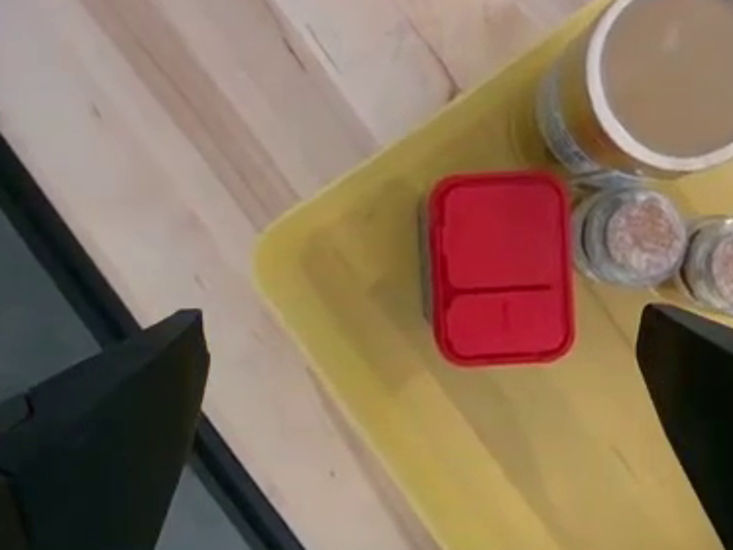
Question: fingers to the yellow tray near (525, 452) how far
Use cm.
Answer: 21.5

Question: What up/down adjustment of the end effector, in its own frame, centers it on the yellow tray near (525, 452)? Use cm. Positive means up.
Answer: -14.4

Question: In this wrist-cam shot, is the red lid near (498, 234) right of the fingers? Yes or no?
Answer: Yes.

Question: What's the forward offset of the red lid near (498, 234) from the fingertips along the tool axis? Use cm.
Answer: 10.6

